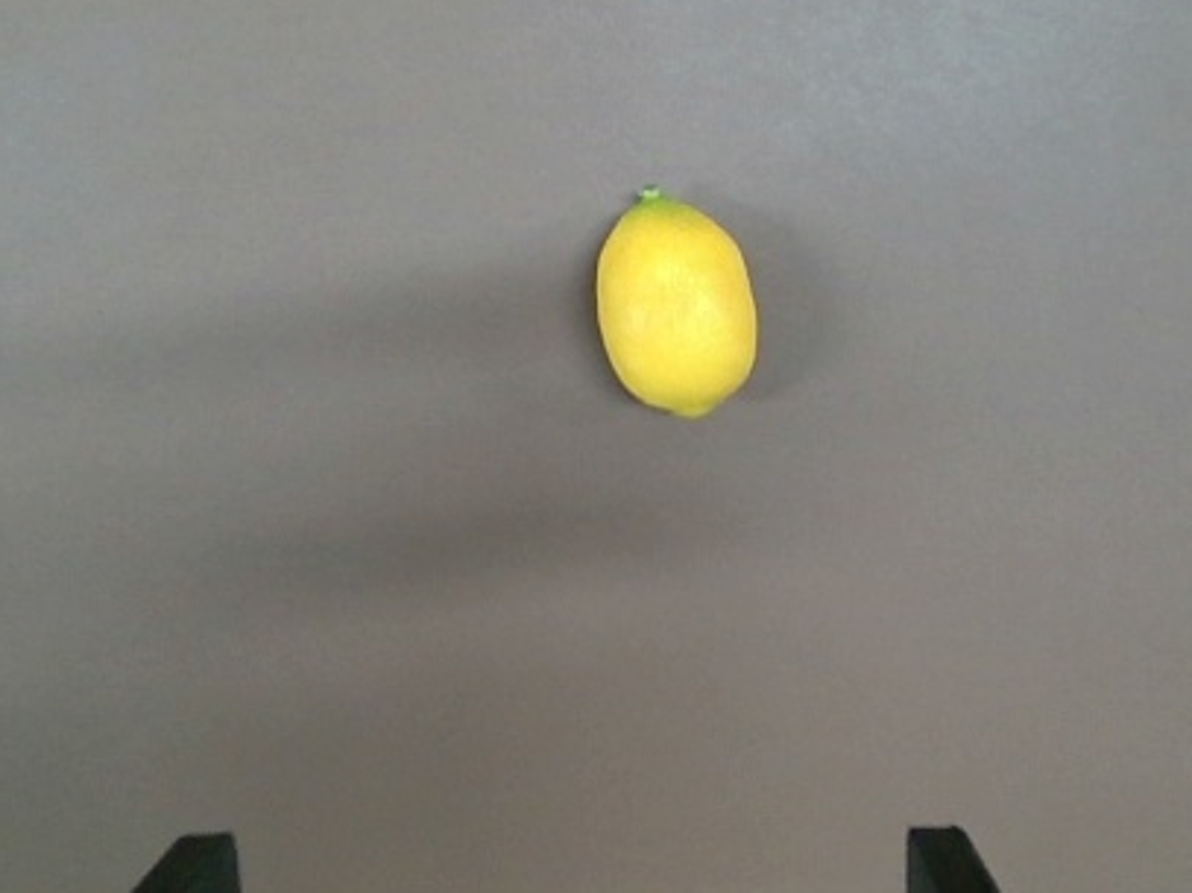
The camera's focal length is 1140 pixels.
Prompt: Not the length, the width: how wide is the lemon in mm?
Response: 60 mm, roughly.

